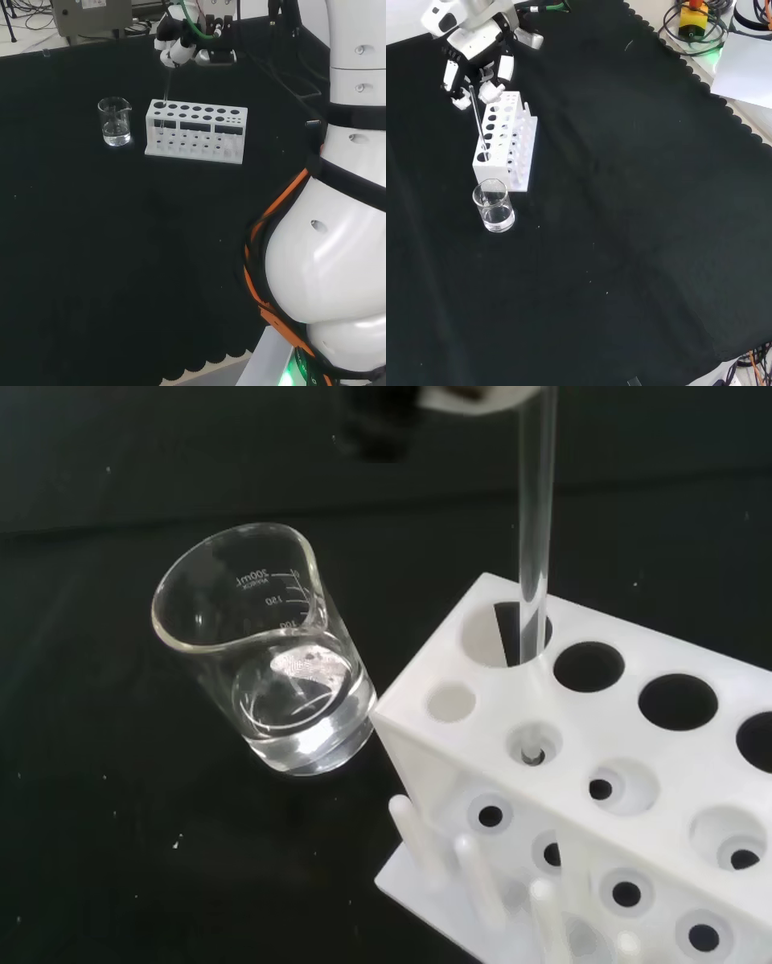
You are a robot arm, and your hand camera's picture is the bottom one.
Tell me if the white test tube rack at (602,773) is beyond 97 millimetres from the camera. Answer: yes
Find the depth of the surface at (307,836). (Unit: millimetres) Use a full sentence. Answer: Looking through the camera, the surface at (307,836) is about 322 millimetres away.
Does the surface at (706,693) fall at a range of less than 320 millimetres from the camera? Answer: yes
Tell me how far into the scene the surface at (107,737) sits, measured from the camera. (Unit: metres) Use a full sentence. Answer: Relative to the camera, the surface at (107,737) sits at a depth of 0.388 metres.
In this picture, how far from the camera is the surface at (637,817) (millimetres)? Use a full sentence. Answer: The camera is separated from the surface at (637,817) by 198 millimetres.
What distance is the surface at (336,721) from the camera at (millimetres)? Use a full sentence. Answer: The surface at (336,721) has a depth from the camera of 318 millimetres.
